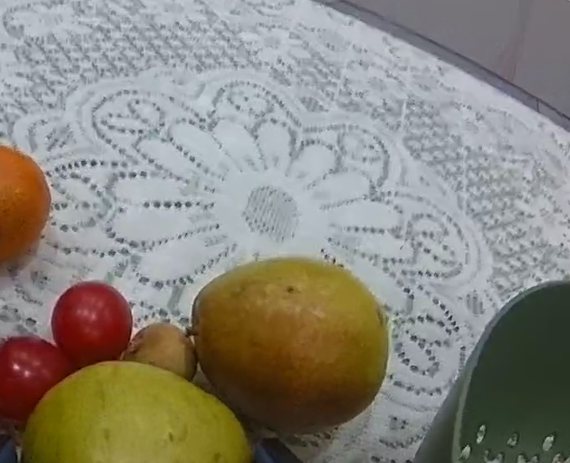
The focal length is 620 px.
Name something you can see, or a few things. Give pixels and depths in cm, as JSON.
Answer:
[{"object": "yellow-brown pear", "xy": [292, 345], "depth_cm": 19.2}]

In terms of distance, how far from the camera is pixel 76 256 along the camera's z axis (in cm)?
25.0

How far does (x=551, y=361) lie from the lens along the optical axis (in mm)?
232

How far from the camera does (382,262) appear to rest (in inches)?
12.23

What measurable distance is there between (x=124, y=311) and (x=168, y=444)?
9.6cm

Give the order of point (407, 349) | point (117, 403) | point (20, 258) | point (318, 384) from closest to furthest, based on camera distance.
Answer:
point (117, 403), point (318, 384), point (20, 258), point (407, 349)

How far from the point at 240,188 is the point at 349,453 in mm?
139

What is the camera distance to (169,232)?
27.6cm

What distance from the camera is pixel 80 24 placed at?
1.242 ft

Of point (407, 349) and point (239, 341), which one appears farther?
point (407, 349)

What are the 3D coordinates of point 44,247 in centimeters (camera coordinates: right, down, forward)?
(-9.9, 0.6, 24.7)

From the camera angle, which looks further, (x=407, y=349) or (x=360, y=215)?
(x=360, y=215)

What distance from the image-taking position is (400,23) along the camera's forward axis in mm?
1628

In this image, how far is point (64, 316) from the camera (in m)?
0.203

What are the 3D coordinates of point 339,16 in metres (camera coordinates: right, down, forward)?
(0.052, -0.179, 0.508)

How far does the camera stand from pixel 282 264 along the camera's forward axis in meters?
0.212

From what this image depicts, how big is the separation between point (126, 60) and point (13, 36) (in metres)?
0.072

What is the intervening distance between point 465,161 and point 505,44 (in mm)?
1348
